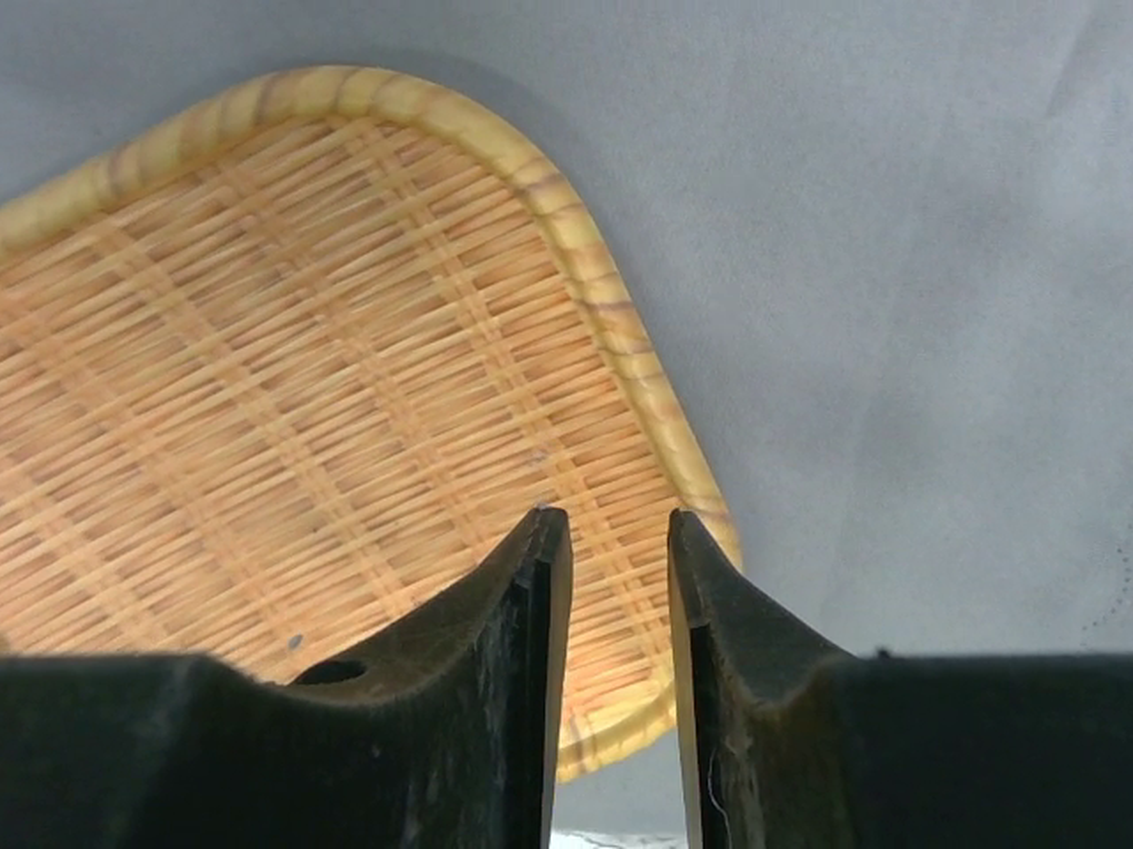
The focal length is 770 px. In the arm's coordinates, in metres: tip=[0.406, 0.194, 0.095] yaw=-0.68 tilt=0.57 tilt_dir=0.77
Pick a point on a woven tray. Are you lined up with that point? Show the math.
Woven tray: at (278, 354)
Going straight down, the gripper lands at: (610, 440)
Gap right in the picture ~ -0.082 m
Gap up in the picture ~ 0.024 m
Picture right, in the arm's axes = (cos(yaw), sin(yaw)) = (cos(-0.68), sin(-0.68)) = (0.778, -0.629)
Picture up, in the arm's axes = (-sin(yaw), cos(yaw)) = (0.629, 0.778)
Move = gap right * picture right + gap up * picture up = -0.082 * (0.778, -0.629) + 0.024 * (0.629, 0.778) = (-0.049, 0.070) m
Target = tip + move = (0.406, 0.194) + (-0.049, 0.070) = (0.357, 0.264) m
Length of the move = sqrt((-0.049)**2 + 0.070**2) = 0.085 m
Lined up (within 0.02 m)? 0.085 >= 0.02, so no
